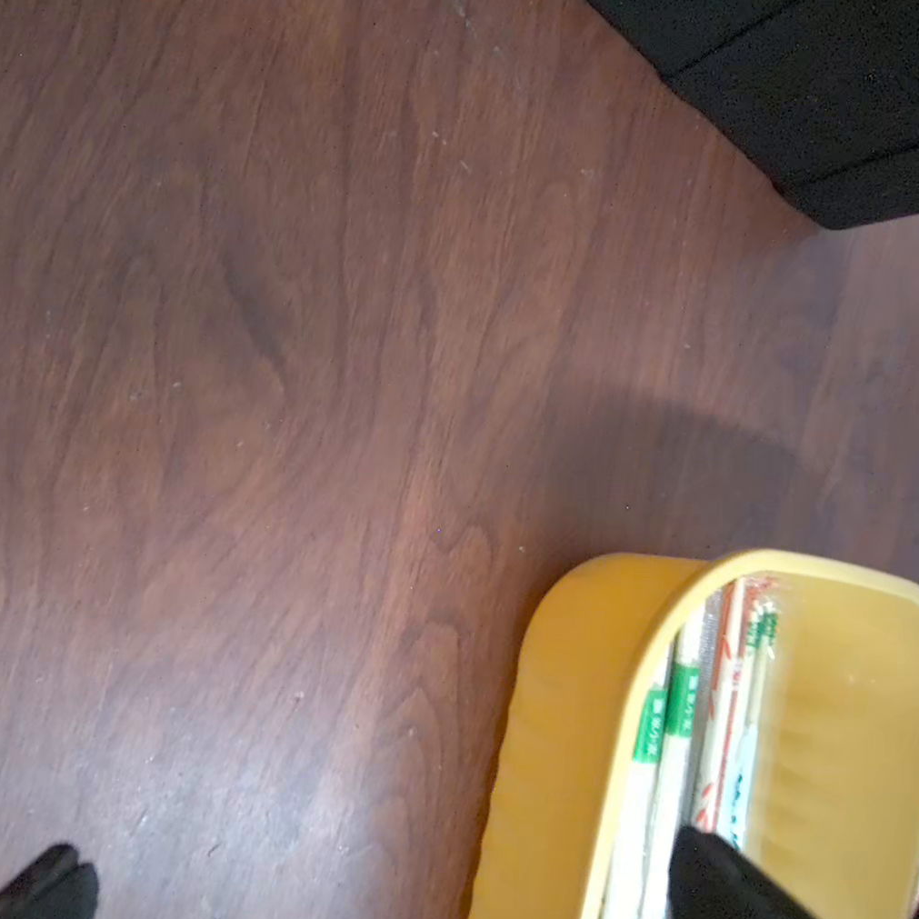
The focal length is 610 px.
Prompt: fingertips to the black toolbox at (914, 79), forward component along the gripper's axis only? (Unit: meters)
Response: ~0.149 metres

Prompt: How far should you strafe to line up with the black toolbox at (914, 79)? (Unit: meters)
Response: 0.153 metres right

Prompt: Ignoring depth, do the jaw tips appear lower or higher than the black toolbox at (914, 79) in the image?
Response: lower

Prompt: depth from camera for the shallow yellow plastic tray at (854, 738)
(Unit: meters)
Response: ~0.257 metres

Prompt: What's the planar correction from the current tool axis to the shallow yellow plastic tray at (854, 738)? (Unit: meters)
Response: 0.195 metres right, 0.111 metres down

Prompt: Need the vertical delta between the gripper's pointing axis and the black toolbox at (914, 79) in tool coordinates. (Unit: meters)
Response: 0.111 metres up

